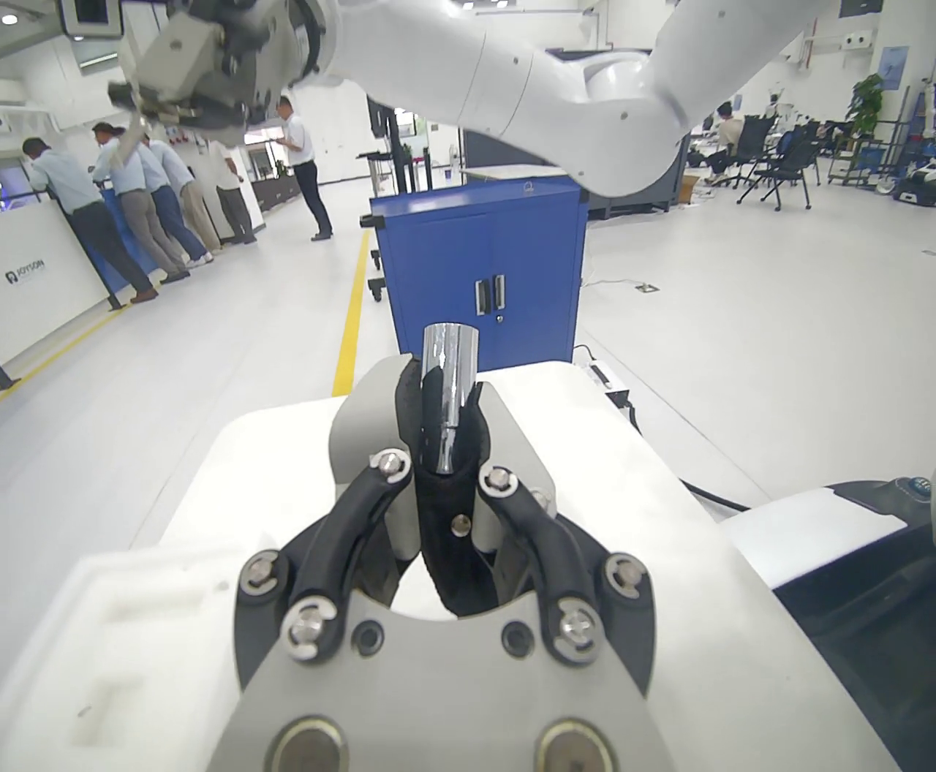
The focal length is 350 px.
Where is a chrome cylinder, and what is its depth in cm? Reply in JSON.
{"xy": [450, 346], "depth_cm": 11.7}
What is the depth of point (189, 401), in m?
1.771
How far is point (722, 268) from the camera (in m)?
2.447
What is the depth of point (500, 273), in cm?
107.7
